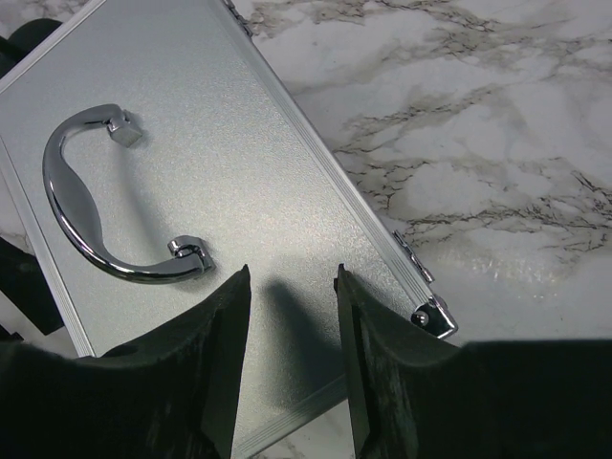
From the surface at x=462, y=27, how far is the surface at x=61, y=151, in centimeters?

31.6

Using depth, how far is the surface at x=11, y=213 from the surface at x=330, y=309, in centimeters?

43.3

I'm wondering how far the surface at x=418, y=28 is from the surface at x=88, y=302. Report lengths in centimeters.

32.8

So how far away from us is the surface at x=11, y=213 in this picture, in centimeters?

41.5

What's the camera depth reading for the surface at x=462, y=27, in centimeters?

31.6

In this photo, does the surface at x=330, y=309 lie less than 26 cm from the point the shot was taken from? Write 1 for yes and 0 for no.

1

depth check: the surface at x=61, y=151 beyond the surface at x=557, y=39? Write 1 for yes and 0 for no.

0

